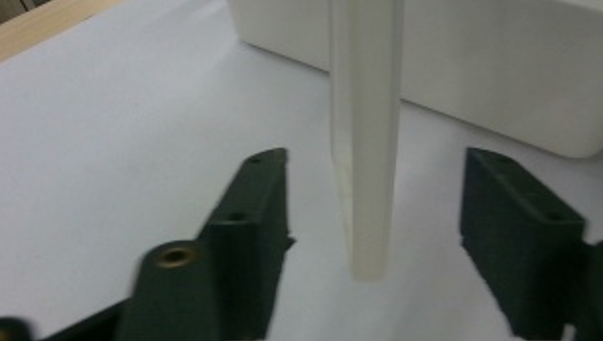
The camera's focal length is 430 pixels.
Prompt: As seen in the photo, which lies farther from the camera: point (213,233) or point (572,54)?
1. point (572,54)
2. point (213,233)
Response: 1.

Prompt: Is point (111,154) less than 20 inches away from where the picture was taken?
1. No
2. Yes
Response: 2.

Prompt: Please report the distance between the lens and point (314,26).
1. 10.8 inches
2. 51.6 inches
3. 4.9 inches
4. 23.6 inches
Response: 1.

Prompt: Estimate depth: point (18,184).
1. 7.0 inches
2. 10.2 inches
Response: 2.

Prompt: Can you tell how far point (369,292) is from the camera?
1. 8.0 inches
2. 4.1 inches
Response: 1.

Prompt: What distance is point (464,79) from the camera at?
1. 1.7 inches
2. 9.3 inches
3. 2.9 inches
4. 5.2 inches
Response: 2.

